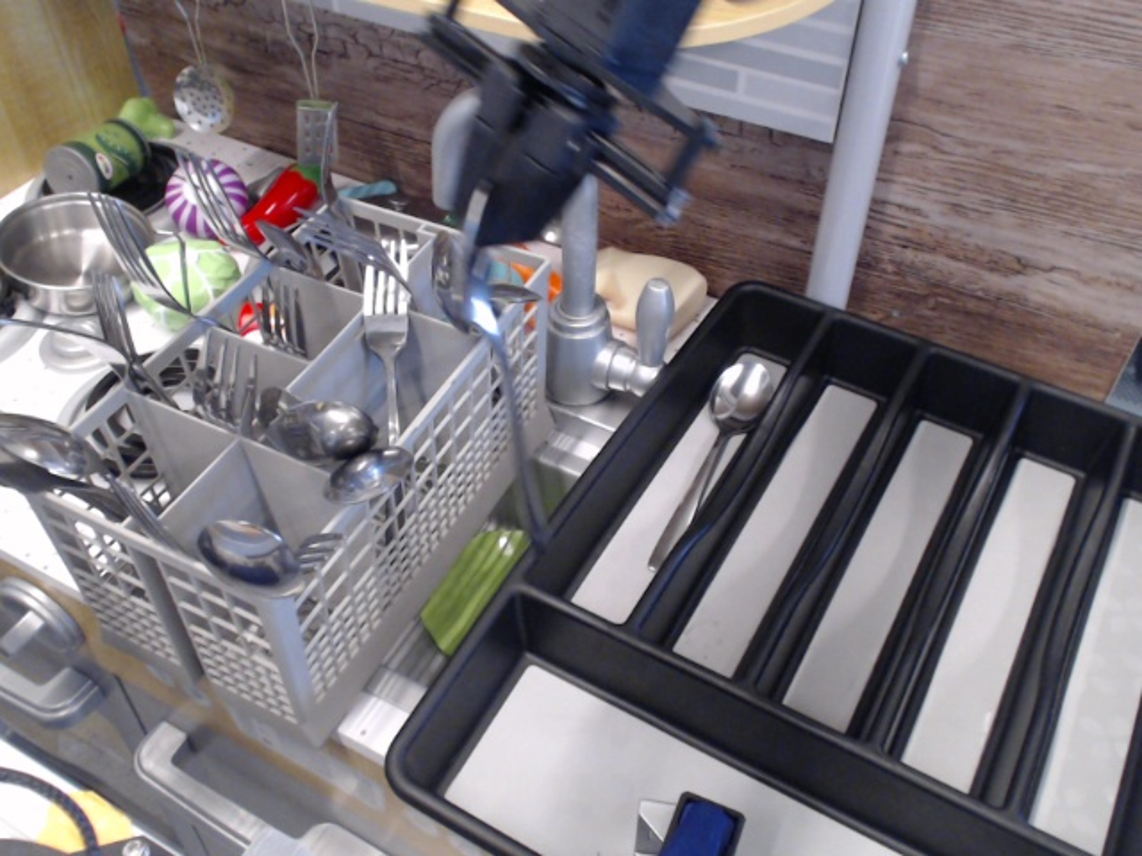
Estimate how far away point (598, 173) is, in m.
0.323
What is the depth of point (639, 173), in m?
0.316
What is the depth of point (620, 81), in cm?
30.7
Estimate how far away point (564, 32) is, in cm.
31.1
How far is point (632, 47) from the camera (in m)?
0.316
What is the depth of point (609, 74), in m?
0.308
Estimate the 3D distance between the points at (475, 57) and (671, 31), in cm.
6.1
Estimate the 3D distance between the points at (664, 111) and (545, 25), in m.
0.044
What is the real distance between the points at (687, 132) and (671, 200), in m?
0.021
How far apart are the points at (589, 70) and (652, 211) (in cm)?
4.4
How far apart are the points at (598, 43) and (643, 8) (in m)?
0.016
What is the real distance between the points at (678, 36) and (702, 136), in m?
0.049
